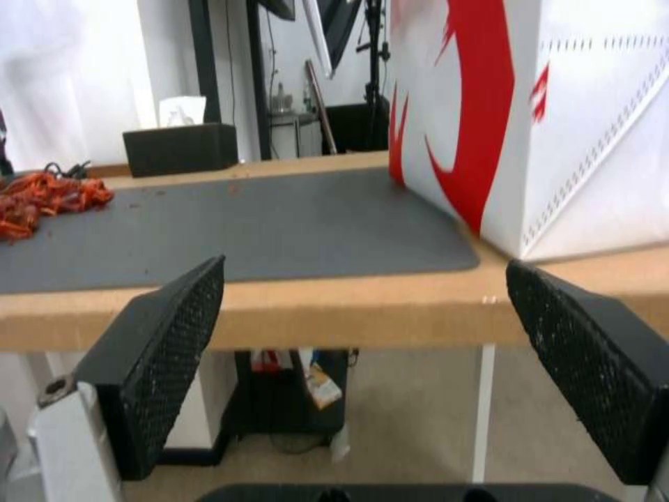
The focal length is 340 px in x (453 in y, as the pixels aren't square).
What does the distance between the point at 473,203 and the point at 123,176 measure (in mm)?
872

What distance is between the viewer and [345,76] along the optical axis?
2.59m

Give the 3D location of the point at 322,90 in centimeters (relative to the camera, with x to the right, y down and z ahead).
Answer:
(-9.8, -95.5, 263.0)

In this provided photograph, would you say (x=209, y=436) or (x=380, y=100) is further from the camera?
(x=380, y=100)

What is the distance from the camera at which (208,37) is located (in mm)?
938

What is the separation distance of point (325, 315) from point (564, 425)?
1304 millimetres

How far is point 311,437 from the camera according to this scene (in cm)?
119.0

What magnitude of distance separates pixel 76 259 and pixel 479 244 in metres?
0.35

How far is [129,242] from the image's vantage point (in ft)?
1.09

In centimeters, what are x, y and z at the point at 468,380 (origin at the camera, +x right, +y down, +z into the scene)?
(54.0, 38.1, 136.2)

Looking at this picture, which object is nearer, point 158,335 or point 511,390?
point 158,335

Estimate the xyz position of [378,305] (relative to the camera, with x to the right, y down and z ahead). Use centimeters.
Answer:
(2.4, 2.2, 19.2)

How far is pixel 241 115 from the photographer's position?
1.30 metres

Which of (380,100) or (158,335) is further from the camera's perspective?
(380,100)

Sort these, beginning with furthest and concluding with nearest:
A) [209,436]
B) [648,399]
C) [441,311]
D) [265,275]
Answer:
[209,436] > [265,275] > [441,311] > [648,399]

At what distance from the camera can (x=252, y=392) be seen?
4.118ft

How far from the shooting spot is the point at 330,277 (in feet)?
0.74

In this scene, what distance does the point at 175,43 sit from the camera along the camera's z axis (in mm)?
937

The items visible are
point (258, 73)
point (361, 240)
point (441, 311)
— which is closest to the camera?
point (441, 311)

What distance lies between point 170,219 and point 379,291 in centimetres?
29.4

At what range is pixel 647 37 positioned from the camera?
186 mm

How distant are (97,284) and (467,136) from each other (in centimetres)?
28.5

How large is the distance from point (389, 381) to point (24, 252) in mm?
1248
